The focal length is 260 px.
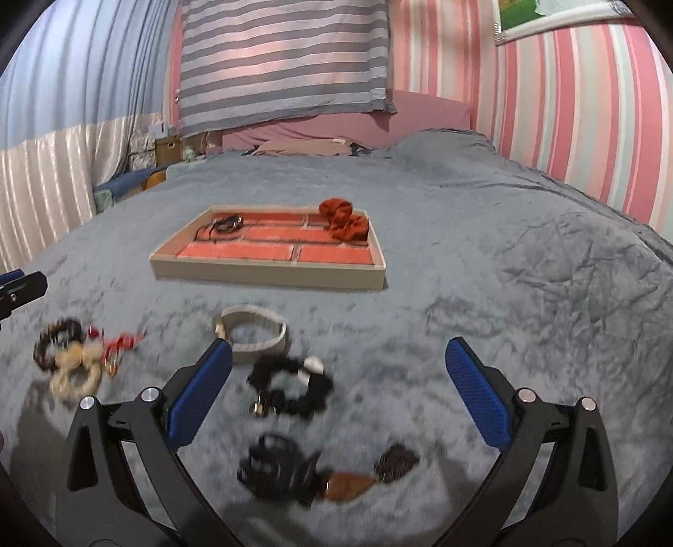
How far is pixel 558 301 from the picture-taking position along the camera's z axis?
10.76 inches

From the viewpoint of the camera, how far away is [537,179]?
2.448 ft

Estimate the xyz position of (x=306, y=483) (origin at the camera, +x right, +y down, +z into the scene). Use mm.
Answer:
(-18, 130, 116)

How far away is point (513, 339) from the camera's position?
24.9 cm

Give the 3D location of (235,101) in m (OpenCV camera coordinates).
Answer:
(-0.791, -1.300, 1.624)

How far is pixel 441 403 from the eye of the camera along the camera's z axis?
19.3cm

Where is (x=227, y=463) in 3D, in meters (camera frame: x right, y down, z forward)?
(-0.078, 0.140, 0.135)

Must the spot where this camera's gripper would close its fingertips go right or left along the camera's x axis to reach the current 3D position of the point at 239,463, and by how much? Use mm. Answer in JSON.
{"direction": "left", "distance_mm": 71}

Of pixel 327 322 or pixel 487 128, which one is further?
pixel 487 128

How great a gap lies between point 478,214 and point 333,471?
0.575 meters

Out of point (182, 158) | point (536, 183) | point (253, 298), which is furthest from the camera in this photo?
point (182, 158)

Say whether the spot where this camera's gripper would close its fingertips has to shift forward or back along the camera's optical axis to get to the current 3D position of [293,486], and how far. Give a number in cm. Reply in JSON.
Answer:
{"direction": "back", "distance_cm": 2.0}

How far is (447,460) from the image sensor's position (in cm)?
14.3

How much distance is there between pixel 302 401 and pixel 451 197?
0.694 meters

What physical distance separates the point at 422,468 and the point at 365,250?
1.112 ft

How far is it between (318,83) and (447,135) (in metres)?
1.008

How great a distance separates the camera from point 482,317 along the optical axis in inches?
11.13

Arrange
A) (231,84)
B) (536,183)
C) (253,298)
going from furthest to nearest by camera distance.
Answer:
(231,84) > (536,183) > (253,298)

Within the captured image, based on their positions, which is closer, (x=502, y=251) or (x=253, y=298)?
(x=253, y=298)

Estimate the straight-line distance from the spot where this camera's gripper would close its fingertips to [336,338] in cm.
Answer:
13.1

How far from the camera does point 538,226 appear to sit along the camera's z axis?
397mm

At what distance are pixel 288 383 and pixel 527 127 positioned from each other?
167.3 centimetres

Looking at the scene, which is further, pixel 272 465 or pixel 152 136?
pixel 152 136

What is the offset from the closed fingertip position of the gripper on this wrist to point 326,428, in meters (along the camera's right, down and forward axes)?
(-0.009, 0.088, 0.045)

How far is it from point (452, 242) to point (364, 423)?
376 millimetres

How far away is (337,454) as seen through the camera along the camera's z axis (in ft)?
0.511

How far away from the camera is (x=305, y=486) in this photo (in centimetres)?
11.4
